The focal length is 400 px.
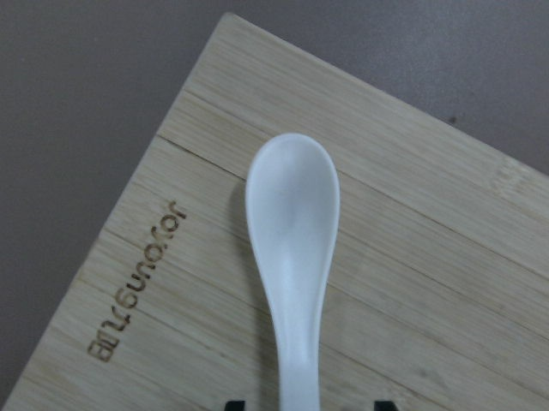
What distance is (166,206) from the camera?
167 millimetres

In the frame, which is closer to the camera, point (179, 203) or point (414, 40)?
point (179, 203)

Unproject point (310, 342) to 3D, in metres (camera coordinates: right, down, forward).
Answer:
(0.013, 0.052, 0.149)

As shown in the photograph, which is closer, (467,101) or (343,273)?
(343,273)

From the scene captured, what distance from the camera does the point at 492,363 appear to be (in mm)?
165

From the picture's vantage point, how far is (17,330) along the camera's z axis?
17.2cm

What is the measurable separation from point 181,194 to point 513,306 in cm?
14.8

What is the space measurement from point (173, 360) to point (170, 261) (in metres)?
0.040

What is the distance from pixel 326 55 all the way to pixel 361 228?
85mm

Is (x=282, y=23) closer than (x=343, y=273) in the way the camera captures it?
No

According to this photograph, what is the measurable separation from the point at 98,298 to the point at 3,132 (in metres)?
0.089

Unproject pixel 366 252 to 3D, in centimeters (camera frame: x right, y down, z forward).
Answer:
(3.8, 2.0, 16.7)

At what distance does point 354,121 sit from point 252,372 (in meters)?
0.114

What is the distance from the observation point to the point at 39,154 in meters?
0.179

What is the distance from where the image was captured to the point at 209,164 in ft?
0.553

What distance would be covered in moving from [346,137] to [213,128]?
0.188ft

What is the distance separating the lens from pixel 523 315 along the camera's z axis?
167 mm

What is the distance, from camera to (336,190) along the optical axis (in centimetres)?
15.6

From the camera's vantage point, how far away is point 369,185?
0.170m

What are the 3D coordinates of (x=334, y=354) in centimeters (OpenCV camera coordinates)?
(2.4, 6.2, 16.3)

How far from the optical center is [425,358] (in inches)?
6.47
